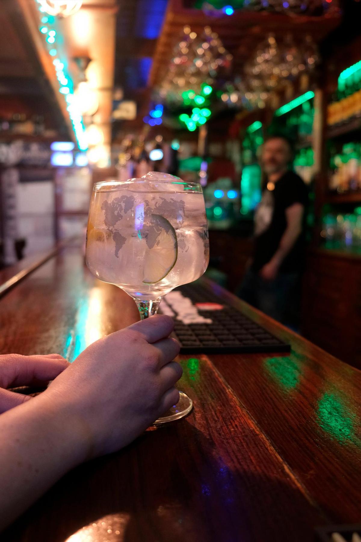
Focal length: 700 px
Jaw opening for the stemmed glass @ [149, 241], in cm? About 10.2 centimeters.
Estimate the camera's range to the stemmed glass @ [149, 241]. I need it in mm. About 573 millimeters.
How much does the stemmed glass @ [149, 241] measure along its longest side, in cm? About 20.2 centimeters.
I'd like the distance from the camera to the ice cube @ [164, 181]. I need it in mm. About 582 millimeters.
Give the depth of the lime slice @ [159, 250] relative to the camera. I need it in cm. About 57.5 centimeters.
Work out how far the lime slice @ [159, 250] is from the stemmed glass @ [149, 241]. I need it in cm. About 1.1 centimeters.
